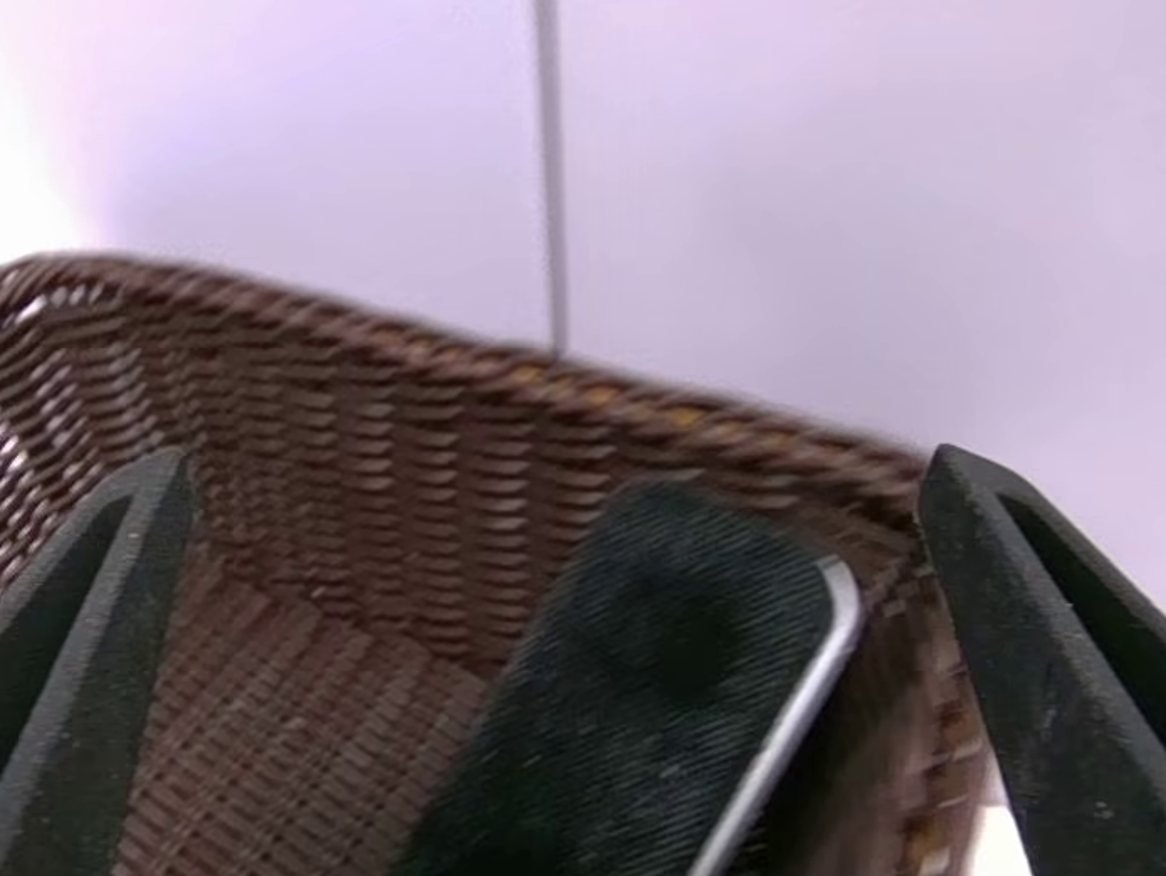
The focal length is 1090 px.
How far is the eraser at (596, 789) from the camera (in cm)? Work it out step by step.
Actual size ~ 6.0 cm
Edges: (479, 721), (726, 865)
Size in the image = sqrt((726 - 479)**2 + (865 - 721)**2) = 286 px
Distance from the camera = focal length * actual size / size in the image = 1090 * 6.0 / 286 = 22.9 cm
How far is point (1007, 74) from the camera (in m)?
0.180
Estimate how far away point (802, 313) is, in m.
0.229
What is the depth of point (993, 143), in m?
0.188
